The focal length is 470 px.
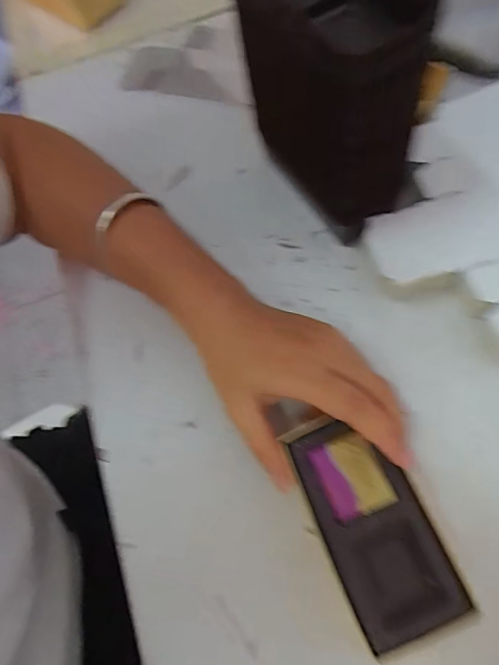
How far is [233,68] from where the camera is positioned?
0.416 metres

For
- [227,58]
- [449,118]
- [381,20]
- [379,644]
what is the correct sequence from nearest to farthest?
[379,644], [381,20], [449,118], [227,58]

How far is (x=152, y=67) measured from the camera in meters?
0.445

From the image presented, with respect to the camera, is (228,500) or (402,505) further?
(228,500)

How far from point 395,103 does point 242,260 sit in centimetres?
14.5

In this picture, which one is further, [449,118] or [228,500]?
[449,118]

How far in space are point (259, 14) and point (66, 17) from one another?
11.81 inches

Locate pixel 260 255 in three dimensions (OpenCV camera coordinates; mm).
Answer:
(9, -55, 339)

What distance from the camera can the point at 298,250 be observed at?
0.336 m

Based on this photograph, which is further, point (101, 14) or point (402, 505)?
point (101, 14)

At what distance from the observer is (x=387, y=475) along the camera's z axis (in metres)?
0.234

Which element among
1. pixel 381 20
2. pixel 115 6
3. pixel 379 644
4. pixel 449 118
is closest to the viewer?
pixel 379 644

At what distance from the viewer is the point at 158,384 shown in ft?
1.029

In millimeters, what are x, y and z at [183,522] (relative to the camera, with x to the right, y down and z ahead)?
(-39, 114, 275)

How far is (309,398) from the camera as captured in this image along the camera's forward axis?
0.781 ft

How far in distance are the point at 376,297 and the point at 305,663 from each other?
21.7cm

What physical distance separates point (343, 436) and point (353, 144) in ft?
0.773

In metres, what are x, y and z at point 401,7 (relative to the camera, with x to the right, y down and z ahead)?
(0.073, -0.154, 0.227)

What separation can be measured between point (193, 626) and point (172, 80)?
1.385 ft

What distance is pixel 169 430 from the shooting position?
0.298 m

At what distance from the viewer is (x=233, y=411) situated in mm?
270

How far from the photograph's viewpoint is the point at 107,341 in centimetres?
33.2

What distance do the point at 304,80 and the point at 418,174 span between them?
0.320ft
